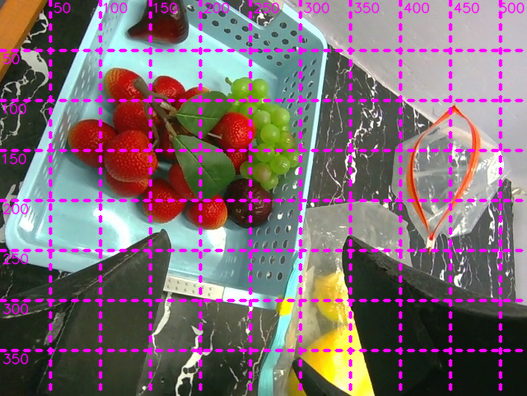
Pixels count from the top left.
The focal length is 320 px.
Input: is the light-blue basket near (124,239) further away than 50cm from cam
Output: No.
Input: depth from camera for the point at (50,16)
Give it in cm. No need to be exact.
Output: 29cm.
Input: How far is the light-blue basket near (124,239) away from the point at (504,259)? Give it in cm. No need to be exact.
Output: 77cm.
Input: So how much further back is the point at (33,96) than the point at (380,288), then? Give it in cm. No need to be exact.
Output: 17cm.
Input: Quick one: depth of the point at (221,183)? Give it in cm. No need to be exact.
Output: 28cm.
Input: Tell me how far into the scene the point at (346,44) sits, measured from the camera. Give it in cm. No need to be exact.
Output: 49cm.
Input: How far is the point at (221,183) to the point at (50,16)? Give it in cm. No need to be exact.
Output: 22cm.
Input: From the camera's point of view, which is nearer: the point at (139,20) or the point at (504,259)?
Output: The point at (139,20).
